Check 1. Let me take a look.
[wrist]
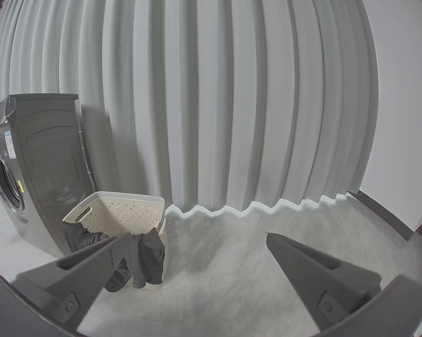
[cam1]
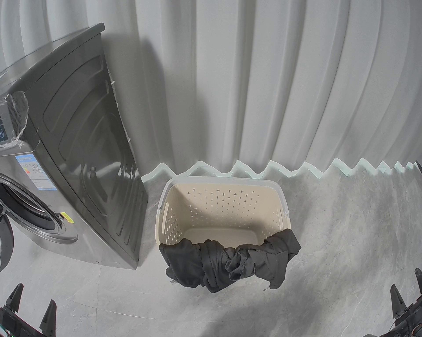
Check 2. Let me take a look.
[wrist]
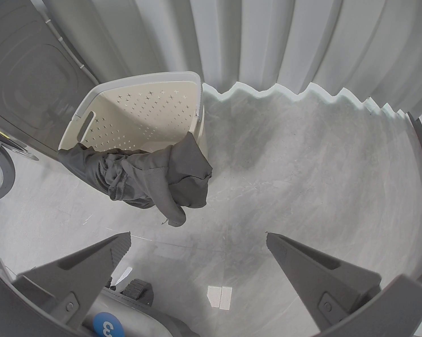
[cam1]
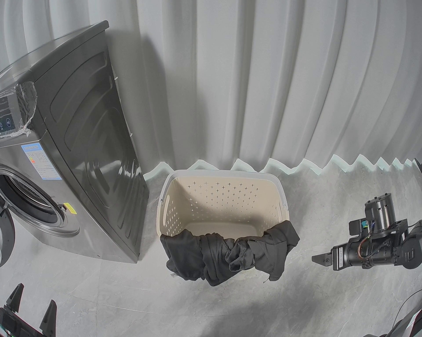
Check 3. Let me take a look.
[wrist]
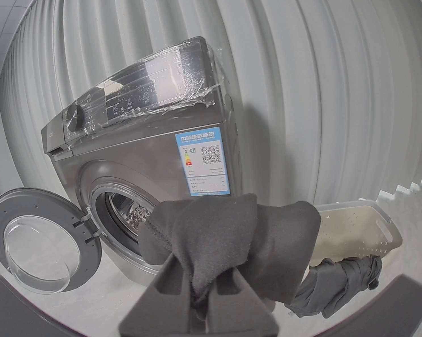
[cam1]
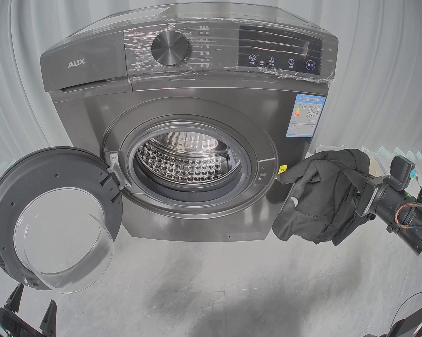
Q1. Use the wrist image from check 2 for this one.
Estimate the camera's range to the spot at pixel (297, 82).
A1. ~0.615 meters

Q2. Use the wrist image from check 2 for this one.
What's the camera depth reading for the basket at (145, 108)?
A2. ~0.439 meters

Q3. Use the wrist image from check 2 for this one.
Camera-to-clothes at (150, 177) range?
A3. ~0.205 meters

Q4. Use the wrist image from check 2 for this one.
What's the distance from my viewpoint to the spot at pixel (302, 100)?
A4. ~0.687 meters

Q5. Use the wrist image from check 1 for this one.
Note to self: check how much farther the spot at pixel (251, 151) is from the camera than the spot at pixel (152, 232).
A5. ~0.464 meters

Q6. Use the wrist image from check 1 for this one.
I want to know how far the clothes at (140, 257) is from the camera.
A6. ~0.342 meters

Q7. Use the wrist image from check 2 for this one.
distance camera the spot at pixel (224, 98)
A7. ~0.726 meters

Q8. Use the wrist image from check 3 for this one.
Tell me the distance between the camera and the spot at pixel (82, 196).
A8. ~0.370 meters

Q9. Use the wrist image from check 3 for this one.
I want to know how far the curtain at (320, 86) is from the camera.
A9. ~0.594 meters

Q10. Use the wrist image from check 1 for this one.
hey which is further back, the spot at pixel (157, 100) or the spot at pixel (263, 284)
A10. The spot at pixel (157, 100)

